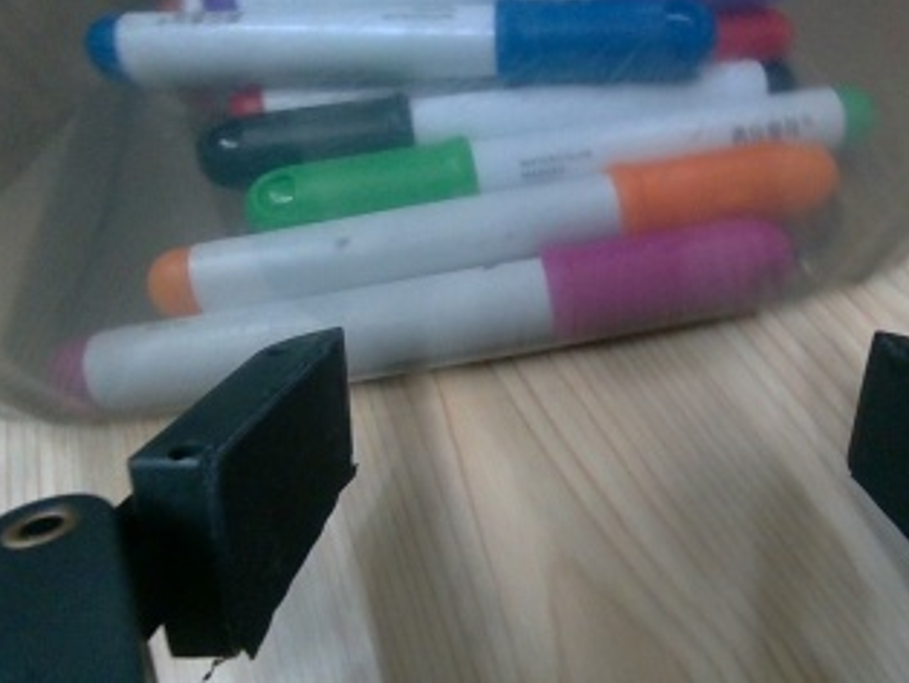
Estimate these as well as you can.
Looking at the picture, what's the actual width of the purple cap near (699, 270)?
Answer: 1.8 cm
